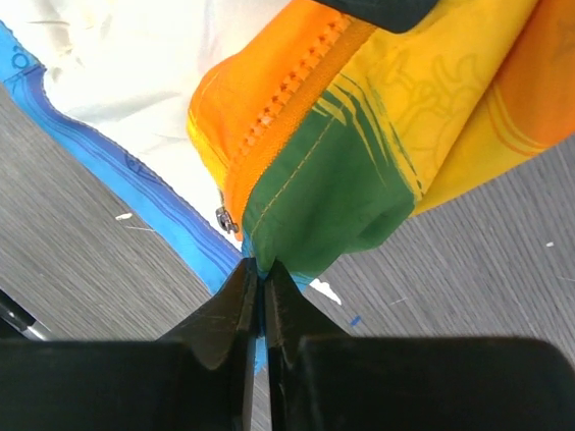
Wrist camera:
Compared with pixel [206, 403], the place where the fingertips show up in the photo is higher.
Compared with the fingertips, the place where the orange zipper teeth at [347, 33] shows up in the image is higher.
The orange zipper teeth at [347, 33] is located 81 millimeters from the end effector's fingertips.
